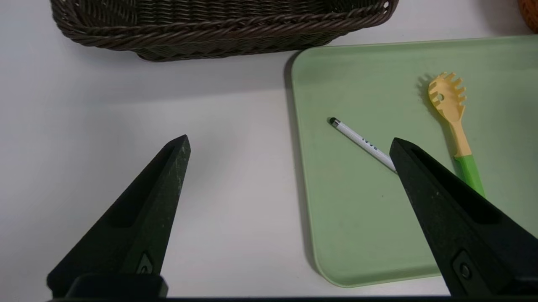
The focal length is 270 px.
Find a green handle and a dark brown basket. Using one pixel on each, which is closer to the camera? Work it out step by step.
Green handle: at (470, 173), depth ≈ 30.0 cm
Dark brown basket: at (219, 29), depth ≈ 22.3 cm
Compare the depths: 22.3 < 30.0
Answer: dark brown basket
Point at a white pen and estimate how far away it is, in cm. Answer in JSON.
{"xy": [363, 143], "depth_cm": 30.6}
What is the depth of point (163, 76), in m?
0.316
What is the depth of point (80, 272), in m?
0.061
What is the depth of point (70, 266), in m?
0.062
